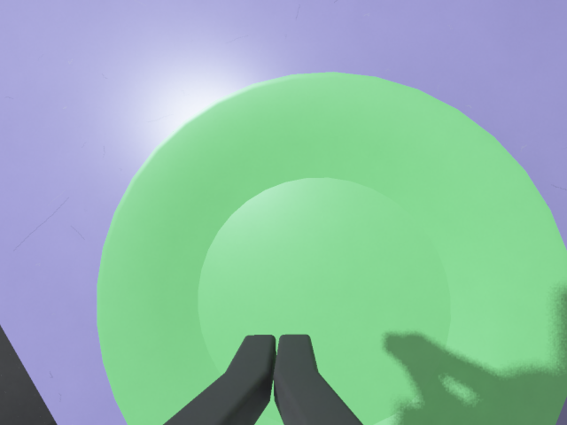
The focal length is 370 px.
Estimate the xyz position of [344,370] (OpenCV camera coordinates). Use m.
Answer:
(0.034, 0.089, 0.206)

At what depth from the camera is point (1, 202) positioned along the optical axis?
0.261 m

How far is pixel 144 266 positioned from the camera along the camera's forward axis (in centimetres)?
22.2

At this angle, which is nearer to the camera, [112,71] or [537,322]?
[537,322]

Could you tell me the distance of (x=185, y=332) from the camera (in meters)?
0.224

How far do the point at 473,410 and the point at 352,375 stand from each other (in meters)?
0.064

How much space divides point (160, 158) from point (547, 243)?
0.204 metres

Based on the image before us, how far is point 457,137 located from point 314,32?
10.2 cm

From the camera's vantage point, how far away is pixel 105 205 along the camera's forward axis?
24.4 cm

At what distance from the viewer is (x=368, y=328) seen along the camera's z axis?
7.99 inches

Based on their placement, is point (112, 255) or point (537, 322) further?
point (112, 255)

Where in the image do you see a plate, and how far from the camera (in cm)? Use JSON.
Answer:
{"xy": [340, 258], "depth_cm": 20.7}

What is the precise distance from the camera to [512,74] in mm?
190

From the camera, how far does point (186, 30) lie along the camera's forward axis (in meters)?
0.232

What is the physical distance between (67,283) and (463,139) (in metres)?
0.253

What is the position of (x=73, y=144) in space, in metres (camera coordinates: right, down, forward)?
(-0.135, -0.044, 0.249)

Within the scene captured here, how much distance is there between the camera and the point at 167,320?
0.734ft

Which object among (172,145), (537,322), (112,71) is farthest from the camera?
(112,71)
